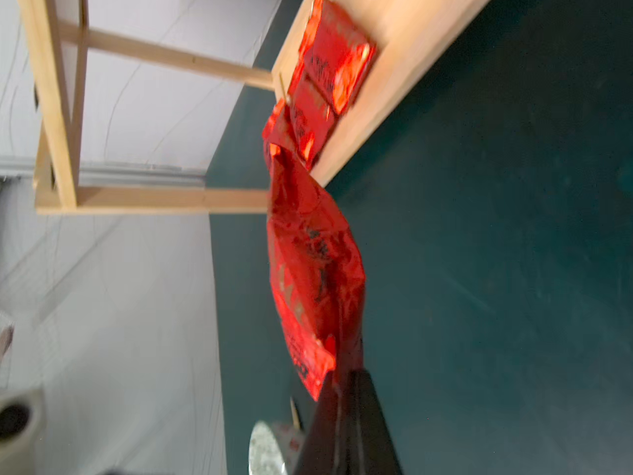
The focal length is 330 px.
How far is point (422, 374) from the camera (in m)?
0.236
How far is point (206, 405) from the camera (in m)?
0.673
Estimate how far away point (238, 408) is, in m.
0.555
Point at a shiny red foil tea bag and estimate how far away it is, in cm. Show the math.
Location: (338, 51)
Opposite edges: (306, 73), (359, 29)
Apparent size = sqrt((359 - 306)^2 + (73 - 29)^2) = 69 px
Real size ≈ 5.9 cm
Depth = focal length * real size / apparent size = 330 * 5.9 / 69 = 28.2 cm
